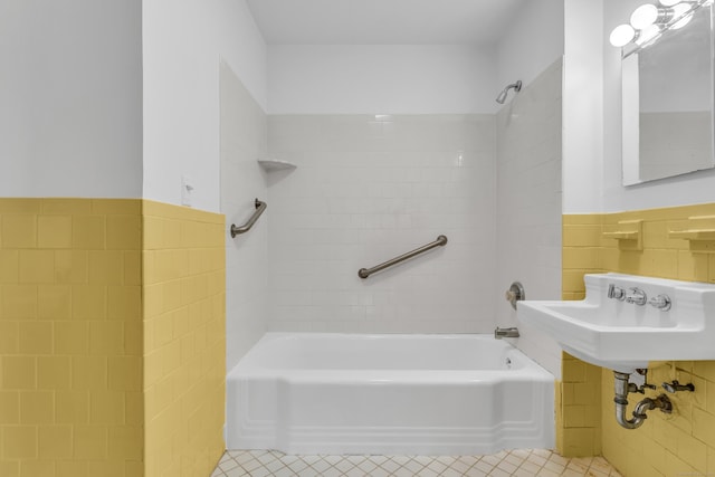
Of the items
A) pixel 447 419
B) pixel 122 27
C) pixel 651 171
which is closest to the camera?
pixel 122 27

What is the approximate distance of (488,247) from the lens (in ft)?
8.06

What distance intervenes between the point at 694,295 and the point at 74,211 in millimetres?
1809

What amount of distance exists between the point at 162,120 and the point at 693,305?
1696 millimetres

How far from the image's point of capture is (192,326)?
4.47ft

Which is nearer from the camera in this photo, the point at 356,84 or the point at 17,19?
the point at 17,19

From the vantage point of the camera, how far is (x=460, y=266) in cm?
246

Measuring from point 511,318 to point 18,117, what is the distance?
2352 mm

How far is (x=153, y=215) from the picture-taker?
110cm

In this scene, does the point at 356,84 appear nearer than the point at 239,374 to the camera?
No

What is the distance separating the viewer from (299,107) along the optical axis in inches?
96.0

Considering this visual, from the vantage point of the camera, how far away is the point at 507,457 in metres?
1.64

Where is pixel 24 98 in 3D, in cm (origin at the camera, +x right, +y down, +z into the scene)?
(-95, -40, 107)

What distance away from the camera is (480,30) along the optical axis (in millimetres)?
2268

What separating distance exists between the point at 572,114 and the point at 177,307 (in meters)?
1.81

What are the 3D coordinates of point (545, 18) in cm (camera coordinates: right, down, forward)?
(92, -107, 182)

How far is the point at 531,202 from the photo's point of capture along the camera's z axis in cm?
197

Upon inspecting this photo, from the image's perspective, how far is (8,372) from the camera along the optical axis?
41.8 inches

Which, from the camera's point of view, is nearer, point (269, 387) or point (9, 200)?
point (9, 200)

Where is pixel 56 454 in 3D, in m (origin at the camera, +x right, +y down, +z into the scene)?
(-0.86, 0.62, 1.07)

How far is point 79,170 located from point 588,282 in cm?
187

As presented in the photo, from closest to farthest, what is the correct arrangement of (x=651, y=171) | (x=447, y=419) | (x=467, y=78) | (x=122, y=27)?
1. (x=122, y=27)
2. (x=651, y=171)
3. (x=447, y=419)
4. (x=467, y=78)

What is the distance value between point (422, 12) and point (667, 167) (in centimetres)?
146
